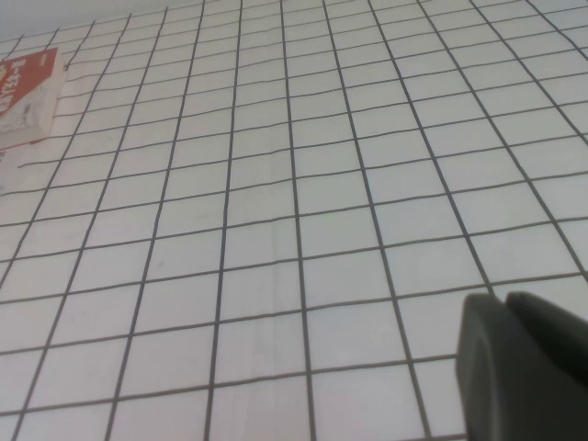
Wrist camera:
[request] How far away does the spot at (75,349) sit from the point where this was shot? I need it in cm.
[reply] Roughly 30.6 centimetres
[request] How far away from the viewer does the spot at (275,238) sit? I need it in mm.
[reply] Roughly 345 millimetres
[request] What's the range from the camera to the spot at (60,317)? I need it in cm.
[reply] Roughly 32.8 centimetres
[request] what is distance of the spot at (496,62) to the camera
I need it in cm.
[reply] Roughly 45.5 centimetres
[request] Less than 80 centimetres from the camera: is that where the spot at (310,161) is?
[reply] Yes
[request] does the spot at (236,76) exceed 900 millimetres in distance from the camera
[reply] No
